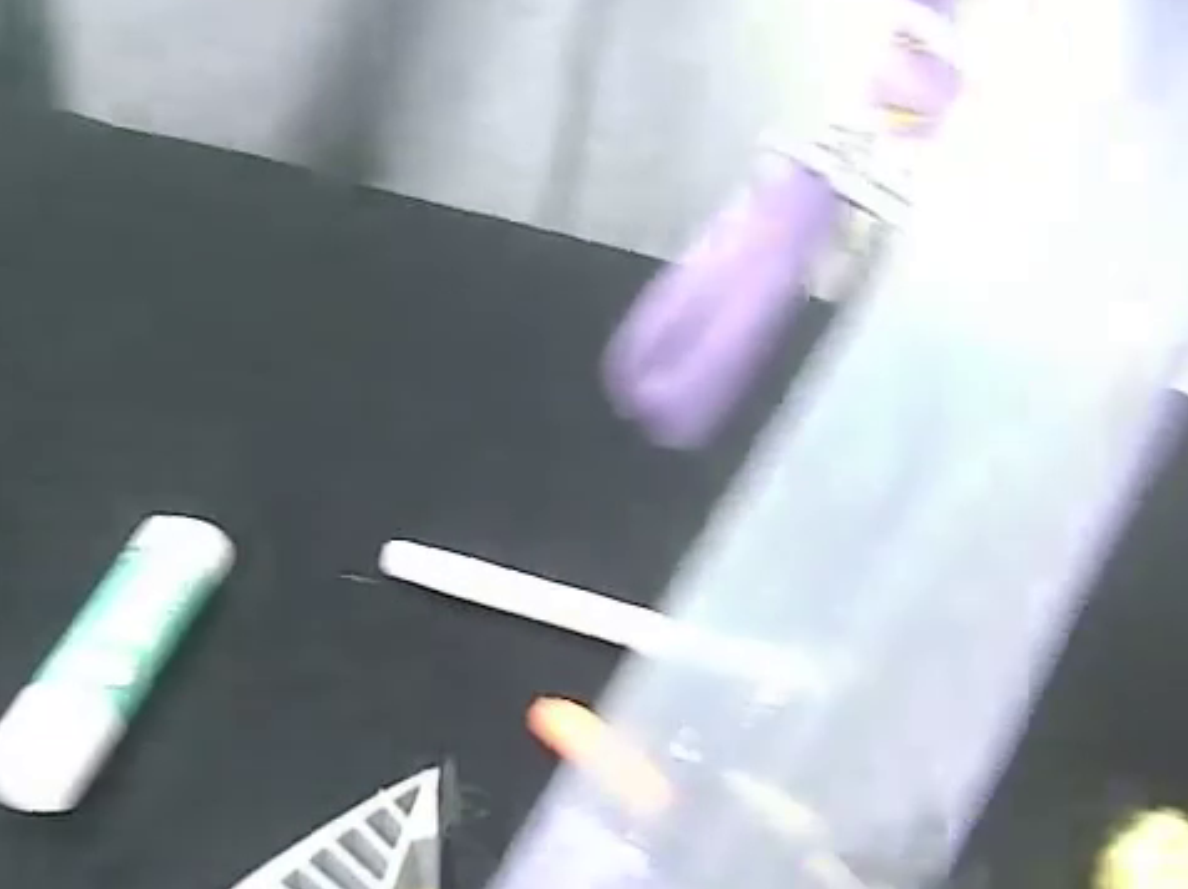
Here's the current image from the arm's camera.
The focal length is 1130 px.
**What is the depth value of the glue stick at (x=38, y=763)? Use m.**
0.259 m

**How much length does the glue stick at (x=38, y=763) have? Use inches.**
3.5 in

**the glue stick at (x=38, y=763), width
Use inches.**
1.0 in

